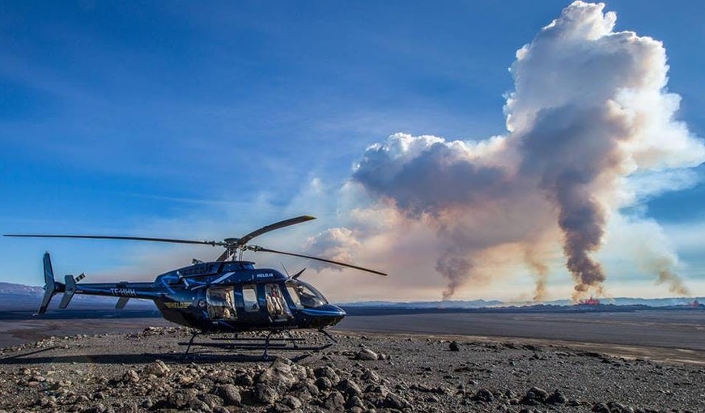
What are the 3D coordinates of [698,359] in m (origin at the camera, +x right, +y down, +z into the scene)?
(20.20, 8.94, 27.42)

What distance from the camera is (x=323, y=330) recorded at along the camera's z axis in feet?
61.6

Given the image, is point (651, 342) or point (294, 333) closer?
point (294, 333)

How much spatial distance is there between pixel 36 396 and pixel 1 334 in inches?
1449

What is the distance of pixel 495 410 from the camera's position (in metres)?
10.6

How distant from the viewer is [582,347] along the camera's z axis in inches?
1302

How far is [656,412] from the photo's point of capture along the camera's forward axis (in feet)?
38.1

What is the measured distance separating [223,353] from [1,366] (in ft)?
24.4

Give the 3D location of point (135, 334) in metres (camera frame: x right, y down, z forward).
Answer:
(-13.52, 8.02, 29.35)

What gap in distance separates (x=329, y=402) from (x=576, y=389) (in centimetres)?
817

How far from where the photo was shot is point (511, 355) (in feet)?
70.7

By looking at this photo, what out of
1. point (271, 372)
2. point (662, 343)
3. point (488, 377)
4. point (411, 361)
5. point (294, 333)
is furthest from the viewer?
point (662, 343)

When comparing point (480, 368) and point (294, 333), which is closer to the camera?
point (480, 368)

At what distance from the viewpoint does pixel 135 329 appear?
44.3 metres

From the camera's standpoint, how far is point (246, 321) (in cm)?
1800

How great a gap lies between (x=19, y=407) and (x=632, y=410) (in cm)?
1398

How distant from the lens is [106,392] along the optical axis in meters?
10.8

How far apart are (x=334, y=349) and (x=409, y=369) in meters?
6.45

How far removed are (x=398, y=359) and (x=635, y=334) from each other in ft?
143

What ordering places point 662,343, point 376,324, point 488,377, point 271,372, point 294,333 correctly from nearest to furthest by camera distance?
point 271,372, point 488,377, point 294,333, point 662,343, point 376,324

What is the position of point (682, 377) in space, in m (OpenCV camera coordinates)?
(12.32, 6.40, 17.50)

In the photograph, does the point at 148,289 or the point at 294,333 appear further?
the point at 294,333

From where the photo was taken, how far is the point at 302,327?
1805cm
